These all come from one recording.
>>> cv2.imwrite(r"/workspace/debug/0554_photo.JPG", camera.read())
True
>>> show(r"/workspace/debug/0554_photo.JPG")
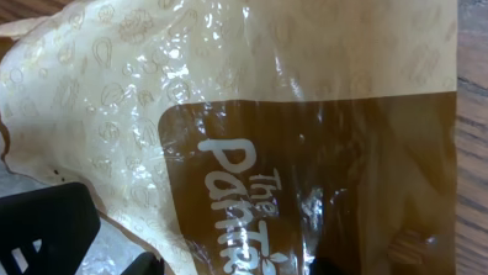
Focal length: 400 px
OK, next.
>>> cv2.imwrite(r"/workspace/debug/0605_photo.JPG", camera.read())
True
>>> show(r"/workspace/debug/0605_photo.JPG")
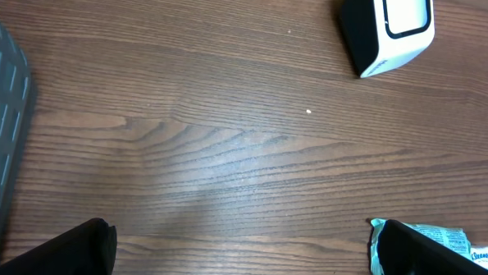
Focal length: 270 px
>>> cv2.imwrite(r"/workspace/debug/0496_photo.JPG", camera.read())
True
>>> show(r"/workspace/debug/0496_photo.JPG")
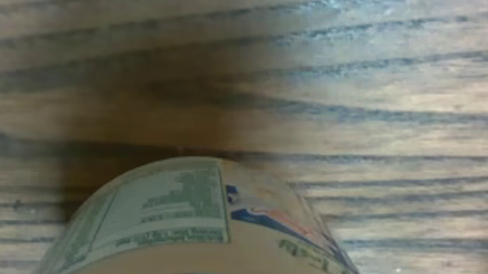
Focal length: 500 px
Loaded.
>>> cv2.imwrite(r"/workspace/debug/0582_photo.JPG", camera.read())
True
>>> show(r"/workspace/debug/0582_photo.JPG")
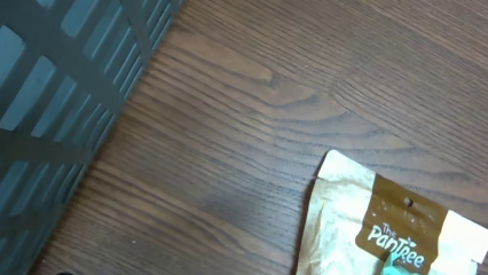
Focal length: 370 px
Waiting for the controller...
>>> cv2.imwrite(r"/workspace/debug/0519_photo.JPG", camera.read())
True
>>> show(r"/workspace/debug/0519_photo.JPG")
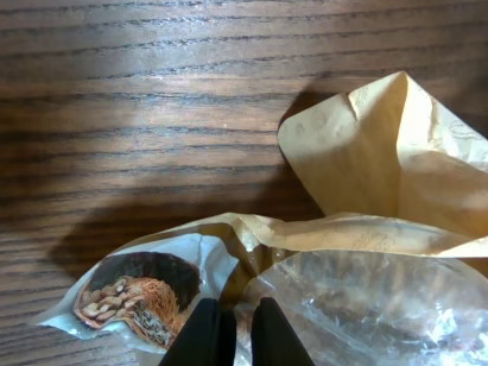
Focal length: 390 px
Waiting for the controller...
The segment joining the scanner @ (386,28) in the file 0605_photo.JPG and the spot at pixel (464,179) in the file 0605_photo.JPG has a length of 254 mm.
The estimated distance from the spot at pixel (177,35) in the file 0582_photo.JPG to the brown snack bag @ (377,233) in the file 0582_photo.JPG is 218 mm.
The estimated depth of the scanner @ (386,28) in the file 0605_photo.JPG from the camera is 311 mm.
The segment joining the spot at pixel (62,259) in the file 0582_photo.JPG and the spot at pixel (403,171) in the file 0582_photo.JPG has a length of 274 mm.
